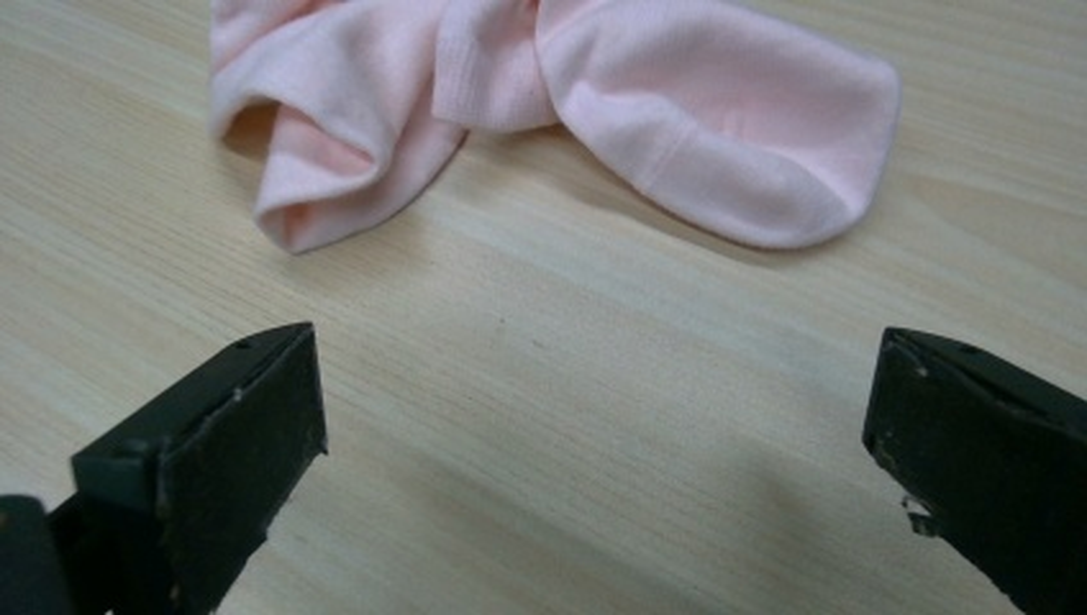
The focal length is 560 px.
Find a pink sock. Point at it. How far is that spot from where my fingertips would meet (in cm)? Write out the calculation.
Where the fingertips would meet: pixel (586, 339), depth ~ 11.2 cm
Pink sock: pixel (560, 101), depth ~ 13.9 cm
Forward = object depth - fingertip depth = 13.9 - 11.2 = 2.7 cm
Right of the fingertips ~ -0.4 cm
Down from the fingertips ~ -5.8 cm
Distance = sqrt(forward**2 + right**2 + down**2) = sqrt(2.7**2 + (-0.4)**2 + (-5.8)**2) = 6.4 cm
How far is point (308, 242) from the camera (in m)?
0.142
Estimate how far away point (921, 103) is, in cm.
15.7
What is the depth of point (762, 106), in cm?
13.8
